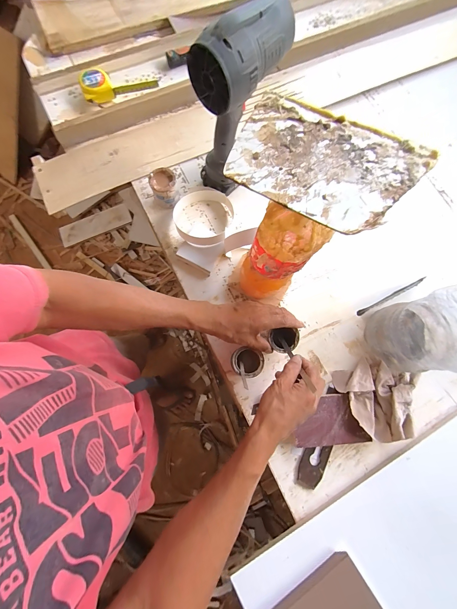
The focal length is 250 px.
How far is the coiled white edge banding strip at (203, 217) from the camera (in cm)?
51.4
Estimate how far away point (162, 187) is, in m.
0.49
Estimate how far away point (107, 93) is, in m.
0.53
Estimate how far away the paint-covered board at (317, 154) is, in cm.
18.8
